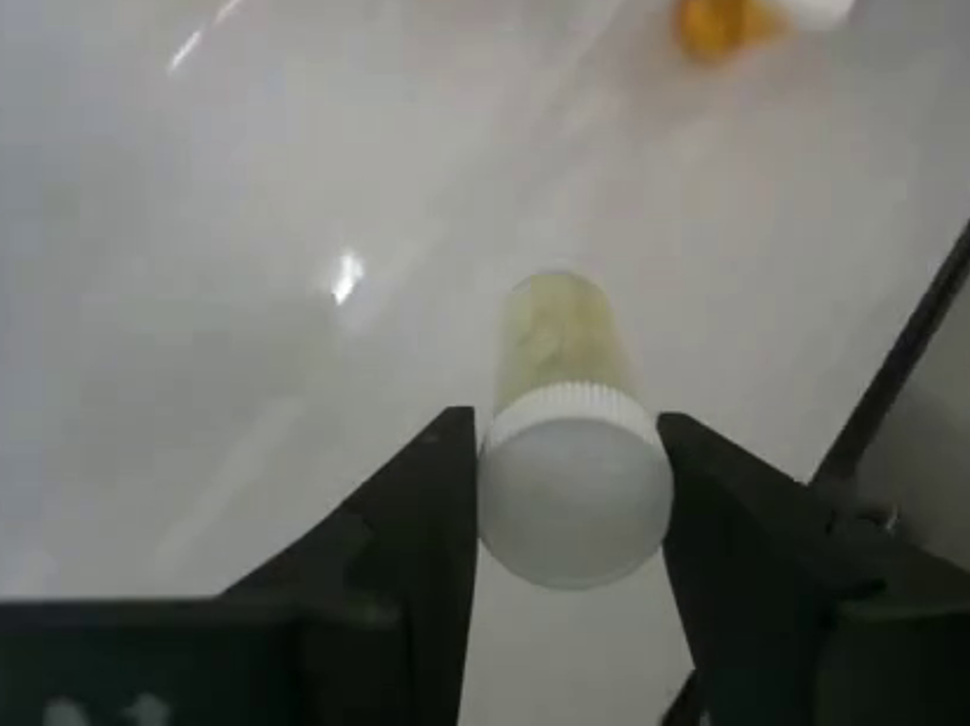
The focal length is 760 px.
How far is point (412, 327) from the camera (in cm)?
30.1
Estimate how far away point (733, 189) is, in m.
0.354
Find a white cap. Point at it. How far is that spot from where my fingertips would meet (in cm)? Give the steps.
Where the fingertips would meet: pixel (570, 443), depth ≈ 11.0 cm
White cap: pixel (562, 496), depth ≈ 9.8 cm
Forward = object depth − fingertip depth = 9.8 − 11.0 = -1.2 cm
Right of the fingertips ≈ -0.2 cm
Down from the fingertips ≈ 0.5 cm
Distance = √(forward² + right² + down²) = √((-1.2)² + (-0.2)² + 0.5²) = 1.3 cm
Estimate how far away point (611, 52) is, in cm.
32.8
